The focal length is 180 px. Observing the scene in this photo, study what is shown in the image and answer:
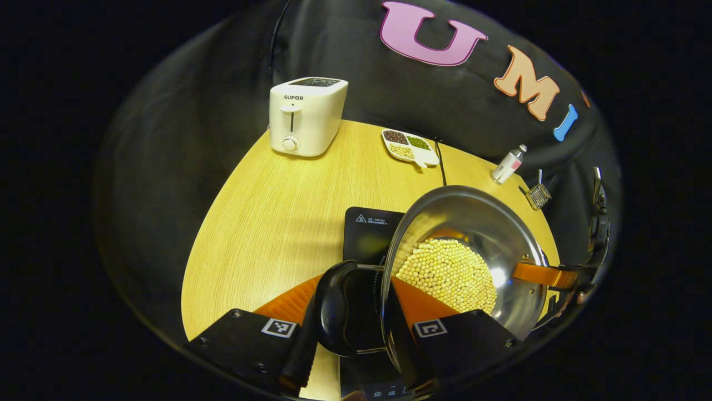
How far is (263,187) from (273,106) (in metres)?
0.170

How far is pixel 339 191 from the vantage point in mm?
311

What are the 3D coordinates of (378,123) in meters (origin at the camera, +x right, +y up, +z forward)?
(0.080, 0.321, 0.556)

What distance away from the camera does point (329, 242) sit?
0.246 metres

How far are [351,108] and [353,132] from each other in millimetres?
149

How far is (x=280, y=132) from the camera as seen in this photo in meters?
0.292

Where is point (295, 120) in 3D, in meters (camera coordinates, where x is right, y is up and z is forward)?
(-0.106, 0.171, 0.269)

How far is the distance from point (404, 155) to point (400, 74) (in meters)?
0.301

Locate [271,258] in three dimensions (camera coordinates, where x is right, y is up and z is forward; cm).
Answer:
(-11.2, -8.1, 21.0)

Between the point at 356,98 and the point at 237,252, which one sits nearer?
the point at 237,252

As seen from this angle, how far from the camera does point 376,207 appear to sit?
1.005ft

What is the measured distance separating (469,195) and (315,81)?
42.8cm

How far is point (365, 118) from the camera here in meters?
0.544

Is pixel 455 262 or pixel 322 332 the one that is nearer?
pixel 322 332

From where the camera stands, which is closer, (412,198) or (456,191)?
(456,191)

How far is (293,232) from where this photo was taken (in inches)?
9.56

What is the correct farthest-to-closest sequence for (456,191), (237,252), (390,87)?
(390,87)
(237,252)
(456,191)

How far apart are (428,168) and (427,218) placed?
29.7cm

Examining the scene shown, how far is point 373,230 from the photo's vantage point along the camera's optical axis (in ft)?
0.714

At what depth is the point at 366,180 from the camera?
0.345 metres

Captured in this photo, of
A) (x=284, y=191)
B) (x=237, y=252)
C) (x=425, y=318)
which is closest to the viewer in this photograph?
(x=425, y=318)

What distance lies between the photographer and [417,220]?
164 millimetres

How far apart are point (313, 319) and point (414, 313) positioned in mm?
57
